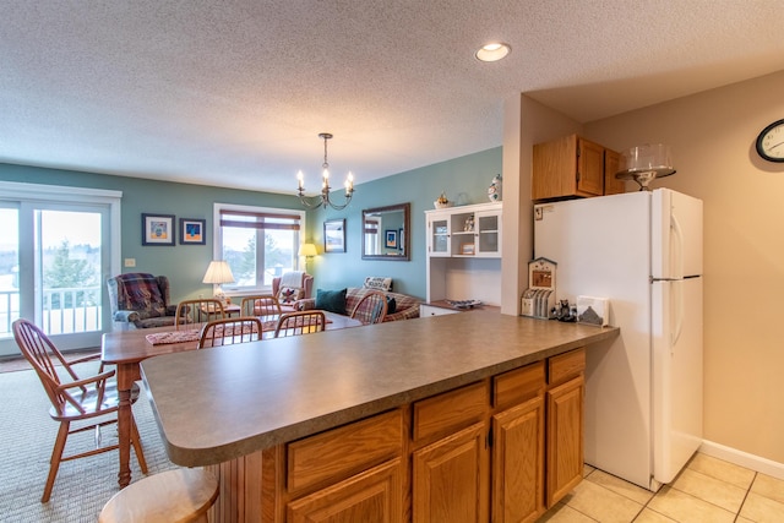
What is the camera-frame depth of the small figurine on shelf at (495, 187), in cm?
363.1
